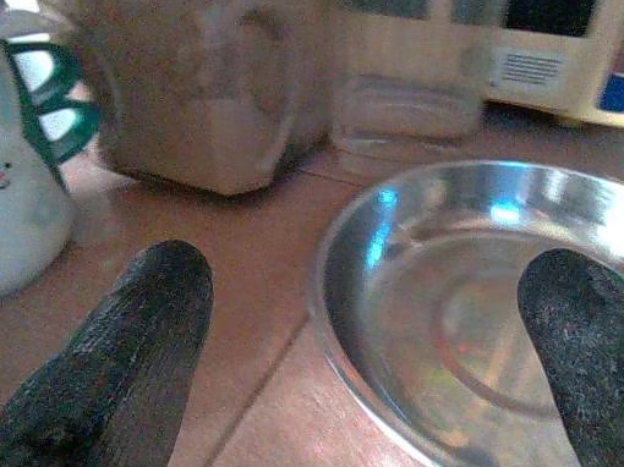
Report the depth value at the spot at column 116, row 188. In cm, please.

28.7 centimeters

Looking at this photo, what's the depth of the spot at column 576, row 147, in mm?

294 millimeters

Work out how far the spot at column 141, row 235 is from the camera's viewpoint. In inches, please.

10.0 inches

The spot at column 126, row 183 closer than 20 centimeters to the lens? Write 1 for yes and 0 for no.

0

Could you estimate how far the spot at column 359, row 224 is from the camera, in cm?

21.1 centimeters

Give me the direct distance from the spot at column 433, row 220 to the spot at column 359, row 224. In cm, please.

4.4 centimeters

